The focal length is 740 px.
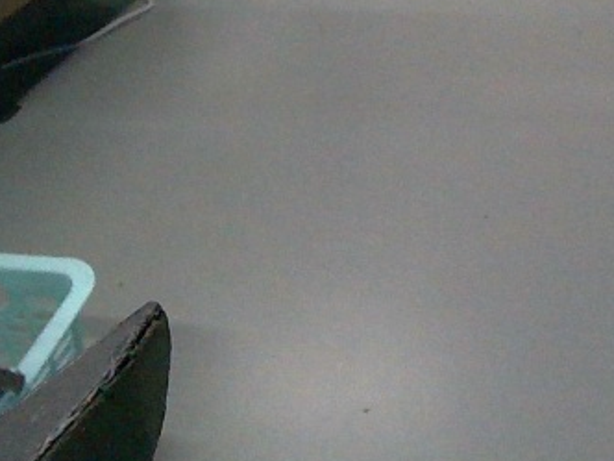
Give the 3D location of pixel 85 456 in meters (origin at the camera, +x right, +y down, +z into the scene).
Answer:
(-0.023, 0.024, 0.083)

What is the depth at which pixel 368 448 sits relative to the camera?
0.692 meters

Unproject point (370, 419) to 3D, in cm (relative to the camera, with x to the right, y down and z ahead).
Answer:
(6.2, 18.0, 71.8)

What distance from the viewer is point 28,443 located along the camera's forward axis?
0.255ft

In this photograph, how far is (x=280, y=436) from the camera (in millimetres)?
718

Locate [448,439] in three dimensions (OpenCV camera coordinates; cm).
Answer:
(13.2, 19.3, 68.8)

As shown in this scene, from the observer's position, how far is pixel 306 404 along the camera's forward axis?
74.0cm

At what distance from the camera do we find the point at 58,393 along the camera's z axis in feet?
0.280

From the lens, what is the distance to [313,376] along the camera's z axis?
76.7 centimetres

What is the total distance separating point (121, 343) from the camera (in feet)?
0.302

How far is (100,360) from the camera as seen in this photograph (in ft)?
0.295

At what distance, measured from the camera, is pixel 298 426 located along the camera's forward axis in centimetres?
72.2
